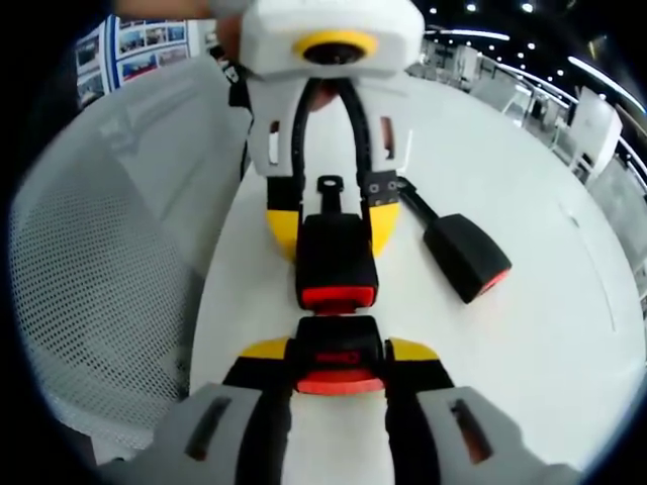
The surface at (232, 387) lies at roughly 6 cm from the camera.
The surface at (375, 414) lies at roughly 10 cm from the camera.
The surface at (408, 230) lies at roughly 19 cm from the camera.
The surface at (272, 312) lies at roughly 14 cm from the camera.
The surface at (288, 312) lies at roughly 14 cm from the camera.
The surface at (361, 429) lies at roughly 9 cm from the camera.
